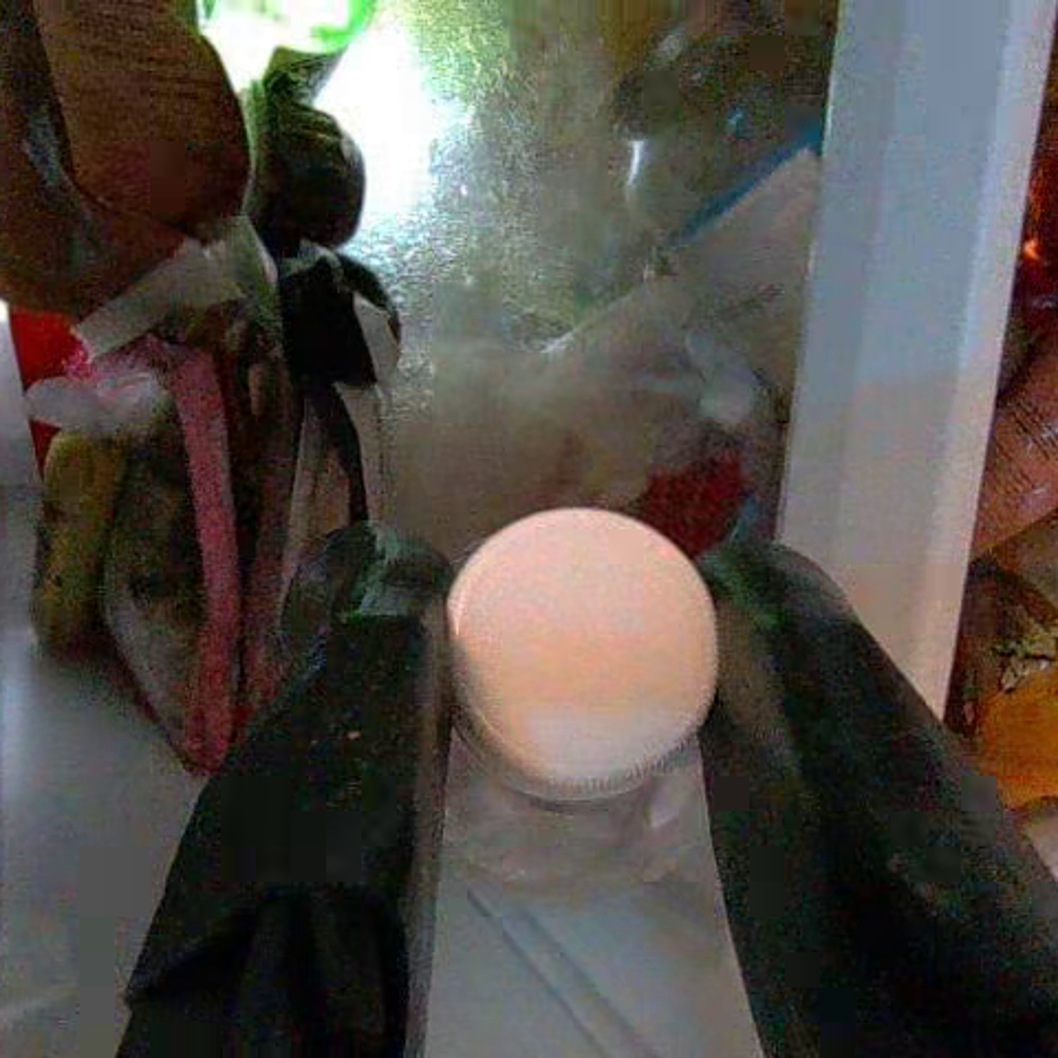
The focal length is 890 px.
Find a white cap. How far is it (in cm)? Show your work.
Location: (583, 627)
Edges: (563, 509), (610, 792)
Apparent size = √((610 − 563)² + (792 − 509)²) = 287 px
Physical size ≈ 2.8 cm
Depth = focal length × physical size ÷ apparent size = 890 × 2.8 ÷ 287 = 8.7 cm
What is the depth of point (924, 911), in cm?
5.6
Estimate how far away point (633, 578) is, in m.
0.090
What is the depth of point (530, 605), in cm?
8.9
